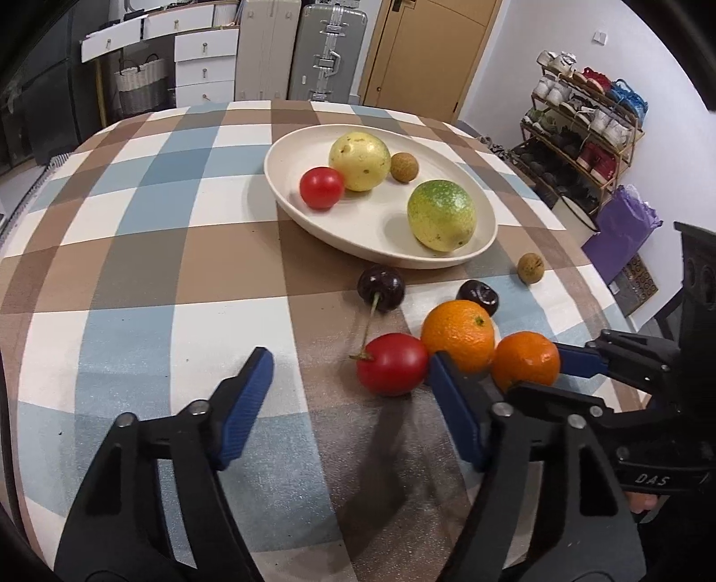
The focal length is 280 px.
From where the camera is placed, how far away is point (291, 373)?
0.410ft

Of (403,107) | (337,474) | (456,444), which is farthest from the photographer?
(403,107)

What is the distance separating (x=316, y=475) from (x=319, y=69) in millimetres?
1595

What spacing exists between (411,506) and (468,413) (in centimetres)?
6.7

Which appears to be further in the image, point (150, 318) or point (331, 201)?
point (331, 201)

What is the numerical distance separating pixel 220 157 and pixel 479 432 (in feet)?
0.935

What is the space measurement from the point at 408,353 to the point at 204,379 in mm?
96

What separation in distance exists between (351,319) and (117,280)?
0.152 meters

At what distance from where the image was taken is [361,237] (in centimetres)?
18.9

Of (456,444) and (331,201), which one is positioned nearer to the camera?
(456,444)

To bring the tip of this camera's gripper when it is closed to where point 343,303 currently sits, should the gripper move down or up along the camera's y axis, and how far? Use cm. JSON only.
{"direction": "up", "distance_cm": 2.2}

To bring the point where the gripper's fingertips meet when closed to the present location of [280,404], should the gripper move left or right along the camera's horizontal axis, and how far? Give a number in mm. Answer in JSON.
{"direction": "left", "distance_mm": 32}

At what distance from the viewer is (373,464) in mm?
105

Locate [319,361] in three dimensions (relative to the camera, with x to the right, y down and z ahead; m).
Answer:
(-0.015, 0.040, 0.132)

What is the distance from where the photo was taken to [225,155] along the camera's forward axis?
0.233 metres

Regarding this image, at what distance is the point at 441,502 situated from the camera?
95 millimetres

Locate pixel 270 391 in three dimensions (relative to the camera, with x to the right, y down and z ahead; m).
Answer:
(-0.037, 0.051, 0.117)

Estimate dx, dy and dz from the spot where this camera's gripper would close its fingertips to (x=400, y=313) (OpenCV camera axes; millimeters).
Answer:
(30, -16, 30)

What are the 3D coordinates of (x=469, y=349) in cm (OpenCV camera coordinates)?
(5.5, 3.2, 11.7)

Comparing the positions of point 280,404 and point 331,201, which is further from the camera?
point 331,201

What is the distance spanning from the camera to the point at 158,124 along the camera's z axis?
267 mm

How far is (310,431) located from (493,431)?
0.079m

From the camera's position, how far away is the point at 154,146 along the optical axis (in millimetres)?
228

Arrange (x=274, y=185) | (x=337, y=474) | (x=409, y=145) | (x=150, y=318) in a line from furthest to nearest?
1. (x=409, y=145)
2. (x=274, y=185)
3. (x=150, y=318)
4. (x=337, y=474)

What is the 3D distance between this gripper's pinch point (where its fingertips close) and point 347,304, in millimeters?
34

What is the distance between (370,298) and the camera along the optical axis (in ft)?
0.489

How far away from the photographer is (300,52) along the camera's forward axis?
1.048 metres
